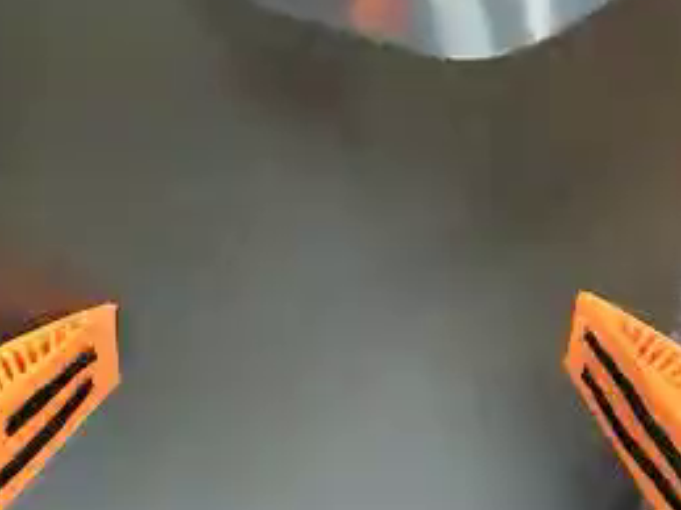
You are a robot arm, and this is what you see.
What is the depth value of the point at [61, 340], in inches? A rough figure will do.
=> About 6 inches
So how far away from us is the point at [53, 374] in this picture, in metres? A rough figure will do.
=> About 0.16 metres
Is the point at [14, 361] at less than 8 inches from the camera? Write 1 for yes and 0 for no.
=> 1
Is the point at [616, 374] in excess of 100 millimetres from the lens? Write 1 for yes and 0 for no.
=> 1
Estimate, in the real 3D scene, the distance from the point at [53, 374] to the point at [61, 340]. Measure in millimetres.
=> About 8 millimetres
